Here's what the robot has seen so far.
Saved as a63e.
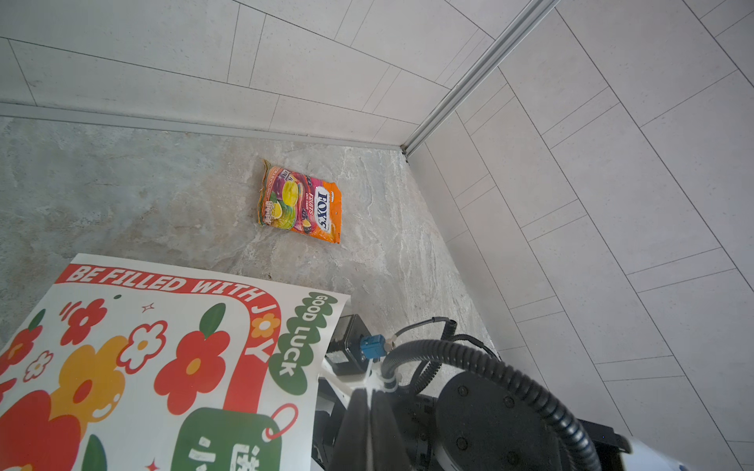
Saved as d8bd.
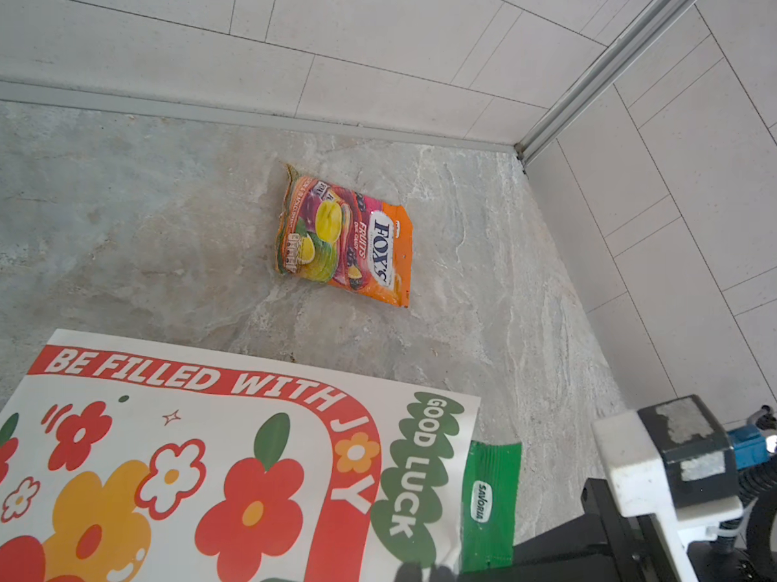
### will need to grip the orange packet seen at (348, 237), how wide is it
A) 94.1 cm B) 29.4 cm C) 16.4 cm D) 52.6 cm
C

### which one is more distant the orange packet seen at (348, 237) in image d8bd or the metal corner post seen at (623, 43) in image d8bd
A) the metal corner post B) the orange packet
A

